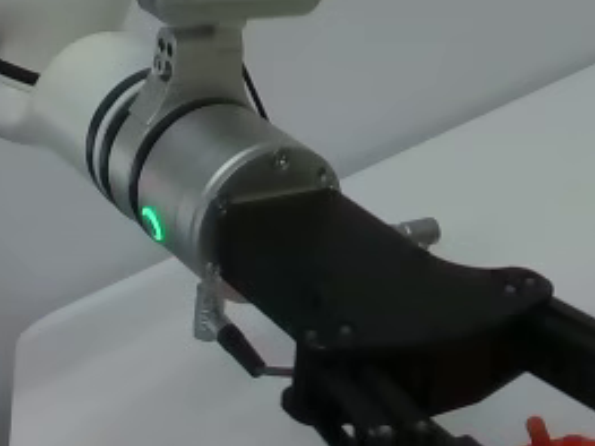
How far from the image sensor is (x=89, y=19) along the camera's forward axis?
548 mm

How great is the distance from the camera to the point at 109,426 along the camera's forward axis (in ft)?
2.198

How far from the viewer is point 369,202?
810 millimetres

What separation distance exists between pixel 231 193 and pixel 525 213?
304 millimetres

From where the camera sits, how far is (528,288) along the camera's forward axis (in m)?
0.380

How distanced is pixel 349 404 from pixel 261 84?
1.688 feet

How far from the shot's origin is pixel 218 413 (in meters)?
0.635

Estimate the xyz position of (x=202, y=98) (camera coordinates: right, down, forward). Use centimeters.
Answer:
(-3.3, -4.3, 46.9)

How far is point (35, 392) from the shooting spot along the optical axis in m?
0.749

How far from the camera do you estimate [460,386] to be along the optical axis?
0.372m

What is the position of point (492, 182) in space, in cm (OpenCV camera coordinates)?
(10.9, -2.3, 76.1)

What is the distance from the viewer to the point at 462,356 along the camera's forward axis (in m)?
0.367

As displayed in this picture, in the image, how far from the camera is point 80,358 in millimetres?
765

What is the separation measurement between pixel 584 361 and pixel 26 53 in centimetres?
27.5

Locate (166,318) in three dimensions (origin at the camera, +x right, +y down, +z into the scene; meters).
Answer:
(-0.073, 0.052, 0.772)

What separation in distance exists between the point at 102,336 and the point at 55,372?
0.119 feet
